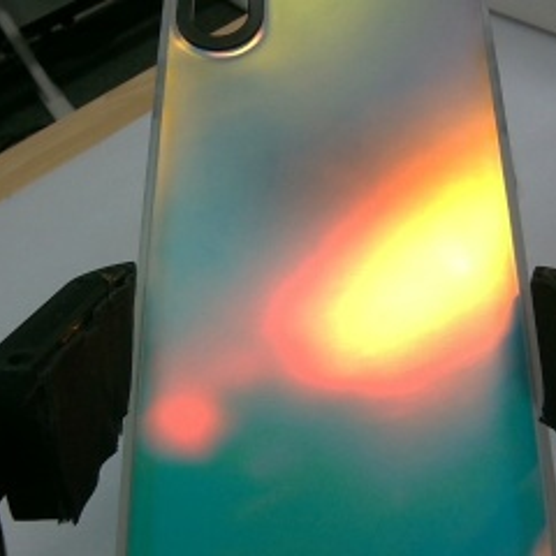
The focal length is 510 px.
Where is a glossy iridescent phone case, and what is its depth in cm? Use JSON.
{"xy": [337, 439], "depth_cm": 7.7}
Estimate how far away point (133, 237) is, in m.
0.33
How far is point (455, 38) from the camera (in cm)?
9.7
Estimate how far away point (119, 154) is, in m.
0.38
